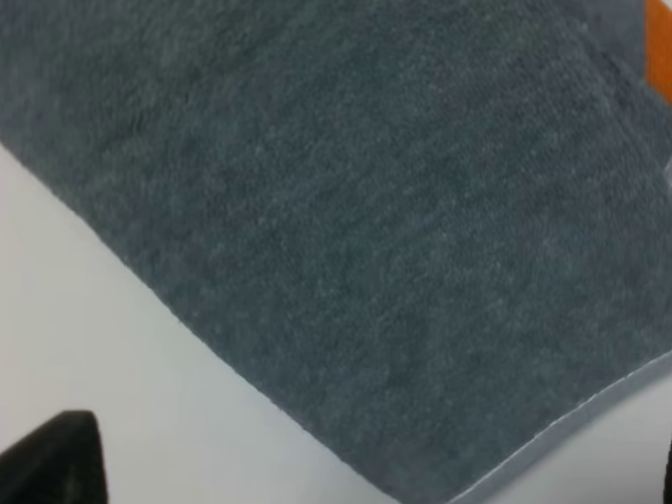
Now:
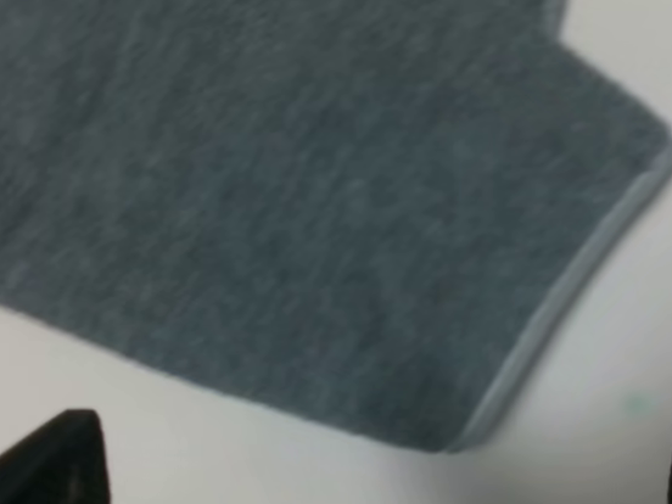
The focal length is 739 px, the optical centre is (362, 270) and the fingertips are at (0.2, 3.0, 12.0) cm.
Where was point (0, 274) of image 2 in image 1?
[86, 175]
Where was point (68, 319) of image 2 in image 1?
[128, 243]
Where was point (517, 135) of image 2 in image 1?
[602, 256]
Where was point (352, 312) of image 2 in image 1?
[393, 348]
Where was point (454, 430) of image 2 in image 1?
[441, 495]
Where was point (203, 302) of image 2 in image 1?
[264, 282]
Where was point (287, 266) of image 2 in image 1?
[353, 282]
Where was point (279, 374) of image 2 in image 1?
[302, 377]
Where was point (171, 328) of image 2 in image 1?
[222, 292]
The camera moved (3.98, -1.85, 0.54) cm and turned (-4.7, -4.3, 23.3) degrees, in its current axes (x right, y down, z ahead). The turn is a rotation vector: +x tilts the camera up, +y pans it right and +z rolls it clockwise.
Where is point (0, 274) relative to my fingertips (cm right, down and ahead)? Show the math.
Match in image 1: (86, 175)
Lens distortion: small
Corrected for the turn = (86, 175) rotated by (4.7, 4.3, -23.3) degrees = (118, 222)
Parallax in x = 118 - 0 = 118 px
Pixels from centre = 118 - 362 = -244 px
Depth = (focal length * move right - pixels from centre * move ahead) / parallax = (739 * 3.98 - (-244) * 0.54) / 118 = (2941.22 - (-131.76)) / 118 = 3072.98 / 118 = 26.0 cm
Right of the camera = (x - centre x) * depth / focal length = (0 - 362) * 26.0 / 739 = -12.7 cm
Down from the camera = (y - centre y) * depth / focal length = (274 - 270) * 26.0 / 739 = 0.1 cm
From the fingertips = (right, down, depth) - fingertips = (-12.7, 0.1, 26.0) - (0.2, 3.0, 12.0) = (-12.9, -2.9, 14.0) cm
Is that point where the fingertips would close? no
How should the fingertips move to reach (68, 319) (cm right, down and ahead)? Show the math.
Match in image 1: (128, 243)
Lens distortion: small
Corrected for the turn = (128, 243) rotated by (4.7, 4.3, -23.3) degrees = (182, 267)
Parallax in x = 182 - 68 = 114 px
Pixels from centre = 182 - 362 = -180 px
Depth = (focal length * move right - pixels from centre * move ahead) / parallax = (739 * 3.98 - (-180) * 0.54) / 114 = (2941.22 - (-97.2)) / 114 = 3038.42 / 114 = 26.7 cm
Right of the camera = (x - centre x) * depth / focal length = (68 - 362) * 26.7 / 739 = -10.6 cm
Down from the camera = (y - centre y) * depth / focal length = (319 - 270) * 26.7 / 739 = 1.8 cm
From the fingertips = (right, down, depth) - fingertips = (-10.6, 1.8, 26.7) - (0.2, 3.0, 12.0) = (-10.8, -1.2, 14.7) cm
Is that point where the fingertips would close? no
